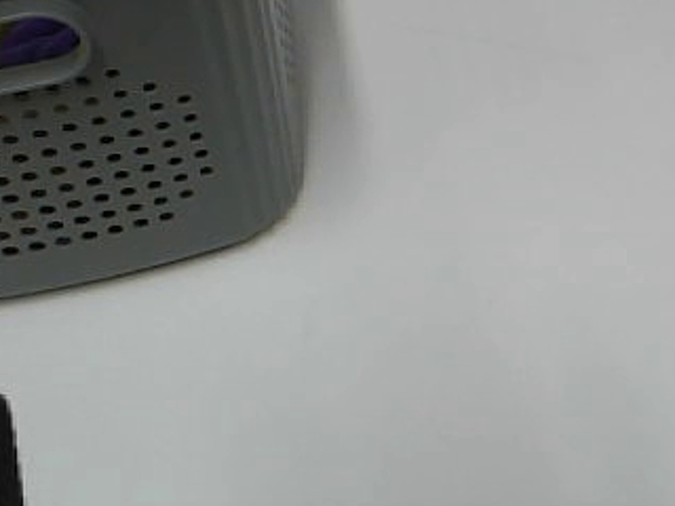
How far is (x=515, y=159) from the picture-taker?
45.6 centimetres

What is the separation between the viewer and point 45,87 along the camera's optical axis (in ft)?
1.15

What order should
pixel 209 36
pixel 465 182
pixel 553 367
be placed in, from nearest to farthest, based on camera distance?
1. pixel 209 36
2. pixel 553 367
3. pixel 465 182

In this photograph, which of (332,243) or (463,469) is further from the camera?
(332,243)

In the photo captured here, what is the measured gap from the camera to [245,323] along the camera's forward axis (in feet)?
1.38

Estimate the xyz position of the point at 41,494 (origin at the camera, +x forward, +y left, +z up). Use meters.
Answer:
(0.385, 0.103, -0.084)

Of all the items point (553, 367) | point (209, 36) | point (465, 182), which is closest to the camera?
point (209, 36)

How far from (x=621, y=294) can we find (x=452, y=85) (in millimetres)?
139

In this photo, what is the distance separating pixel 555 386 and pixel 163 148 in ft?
0.56

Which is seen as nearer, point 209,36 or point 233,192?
point 209,36

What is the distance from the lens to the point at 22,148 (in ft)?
1.22

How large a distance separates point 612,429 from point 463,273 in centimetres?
8.8

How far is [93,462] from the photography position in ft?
1.29

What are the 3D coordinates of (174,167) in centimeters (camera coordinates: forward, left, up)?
(39.3, 6.1, 3.2)

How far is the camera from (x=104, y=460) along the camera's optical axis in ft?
1.29

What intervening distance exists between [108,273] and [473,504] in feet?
0.58

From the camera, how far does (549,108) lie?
0.47 metres

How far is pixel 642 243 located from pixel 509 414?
96mm

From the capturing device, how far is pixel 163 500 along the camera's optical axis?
1.252 feet

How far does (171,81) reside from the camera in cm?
35.7

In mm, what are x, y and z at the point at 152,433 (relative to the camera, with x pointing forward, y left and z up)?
(398, 68, -66)

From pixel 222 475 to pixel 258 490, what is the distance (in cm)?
1.5

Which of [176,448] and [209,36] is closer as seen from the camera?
[209,36]
